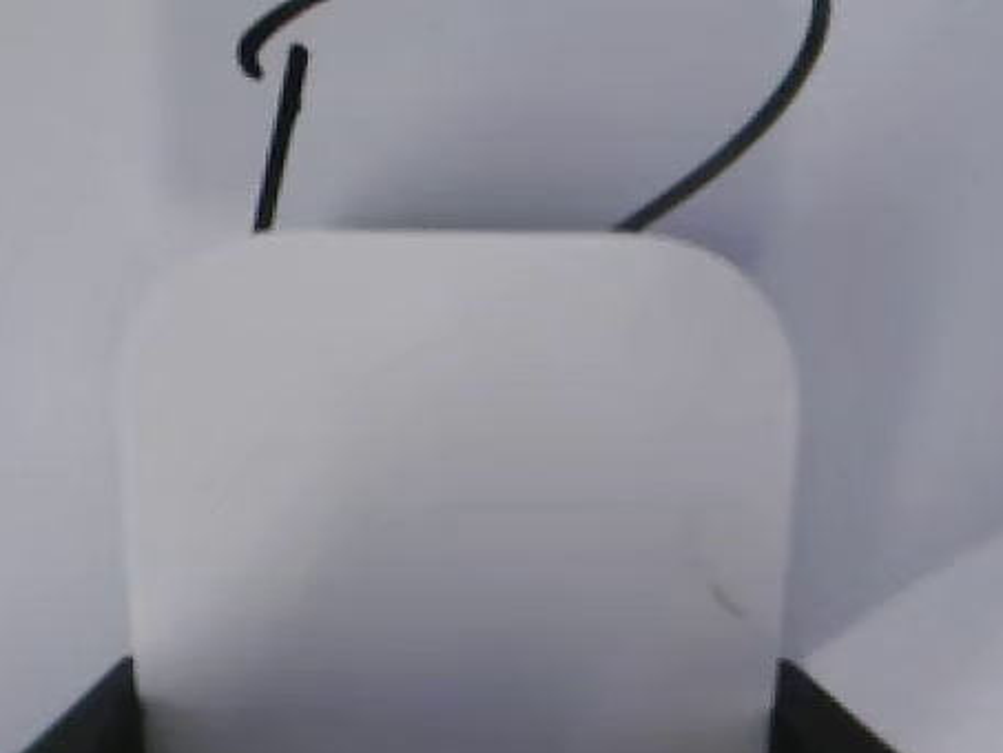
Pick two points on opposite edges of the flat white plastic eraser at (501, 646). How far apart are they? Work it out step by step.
Actual span ≈ 6.2 cm
Edge pixels: (133, 646), (778, 646)
Span in the image = 778 − 133 = 645 px
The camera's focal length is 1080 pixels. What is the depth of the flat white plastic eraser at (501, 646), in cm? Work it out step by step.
Depth = focal length × actual span / span in the image = 1080 × 6.2 / 645 = 10.4 cm
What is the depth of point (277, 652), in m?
0.10
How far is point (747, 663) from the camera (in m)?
0.10
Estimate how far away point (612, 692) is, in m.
0.10
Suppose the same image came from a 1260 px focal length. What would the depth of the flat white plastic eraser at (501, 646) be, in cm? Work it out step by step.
Depth = focal length × actual span / span in the image = 1260 × 6.2 / 645 = 12.1 cm
